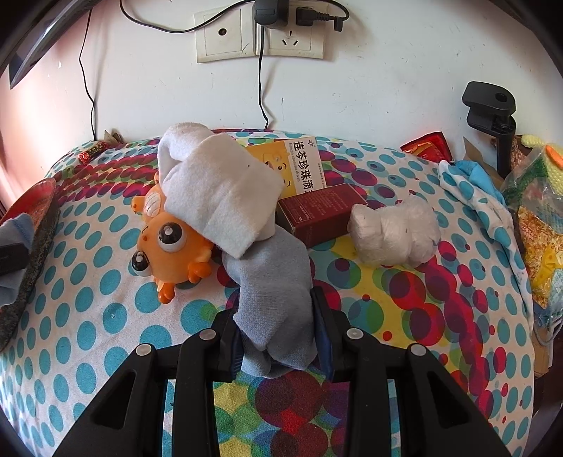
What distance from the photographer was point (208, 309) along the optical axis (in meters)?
0.126

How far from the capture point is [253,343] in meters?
0.085

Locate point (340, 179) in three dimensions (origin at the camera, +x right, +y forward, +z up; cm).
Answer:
(6.1, 21.3, 6.1)

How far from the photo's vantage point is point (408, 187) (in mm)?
211

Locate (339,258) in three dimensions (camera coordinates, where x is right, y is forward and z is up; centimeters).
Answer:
(4.2, 15.1, -1.4)

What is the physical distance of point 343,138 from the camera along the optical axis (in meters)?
0.281

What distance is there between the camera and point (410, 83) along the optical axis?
0.194 meters

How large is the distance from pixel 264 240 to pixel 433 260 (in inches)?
5.63

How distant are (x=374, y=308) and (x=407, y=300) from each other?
28mm

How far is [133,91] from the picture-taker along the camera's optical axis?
23.7 cm

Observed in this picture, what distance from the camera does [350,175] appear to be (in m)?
0.220

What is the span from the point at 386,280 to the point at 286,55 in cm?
27.0

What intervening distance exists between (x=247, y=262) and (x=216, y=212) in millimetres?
27

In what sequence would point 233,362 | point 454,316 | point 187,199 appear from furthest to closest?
point 454,316
point 187,199
point 233,362

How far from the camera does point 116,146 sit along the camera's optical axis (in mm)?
301

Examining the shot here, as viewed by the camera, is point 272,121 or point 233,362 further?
point 272,121

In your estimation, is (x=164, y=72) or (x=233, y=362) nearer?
(x=233, y=362)
